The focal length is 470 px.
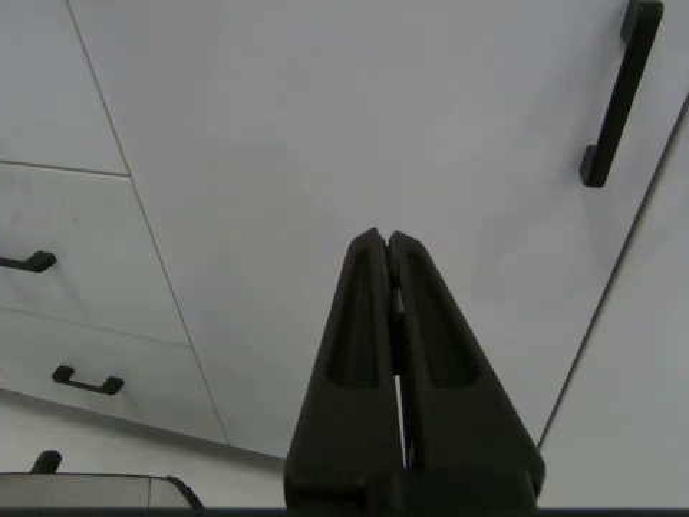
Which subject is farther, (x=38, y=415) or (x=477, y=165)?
(x=38, y=415)

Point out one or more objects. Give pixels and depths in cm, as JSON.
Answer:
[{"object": "plain cabinet door", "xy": [326, 129], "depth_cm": 31.8}]

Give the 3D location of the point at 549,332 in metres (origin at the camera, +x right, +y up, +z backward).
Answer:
(0.168, -0.060, -0.377)

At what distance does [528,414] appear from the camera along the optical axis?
44.7 centimetres

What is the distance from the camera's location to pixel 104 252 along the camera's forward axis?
0.463m

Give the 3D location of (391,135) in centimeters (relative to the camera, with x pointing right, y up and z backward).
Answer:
(3.2, 8.0, -30.8)

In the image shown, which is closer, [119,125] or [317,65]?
[317,65]

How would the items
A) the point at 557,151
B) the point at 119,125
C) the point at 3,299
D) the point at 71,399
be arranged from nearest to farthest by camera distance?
the point at 557,151 → the point at 119,125 → the point at 3,299 → the point at 71,399

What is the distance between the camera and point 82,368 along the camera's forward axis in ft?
2.053

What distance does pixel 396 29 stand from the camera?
267mm

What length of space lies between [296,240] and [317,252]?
20 millimetres

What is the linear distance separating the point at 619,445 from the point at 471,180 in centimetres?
32.2

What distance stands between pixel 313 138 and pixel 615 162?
7.55 inches

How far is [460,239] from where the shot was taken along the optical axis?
1.127ft

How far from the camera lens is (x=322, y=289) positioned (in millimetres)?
413

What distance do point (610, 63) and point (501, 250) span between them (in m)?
0.138

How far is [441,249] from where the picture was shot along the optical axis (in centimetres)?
35.3

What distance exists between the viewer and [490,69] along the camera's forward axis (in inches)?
10.51
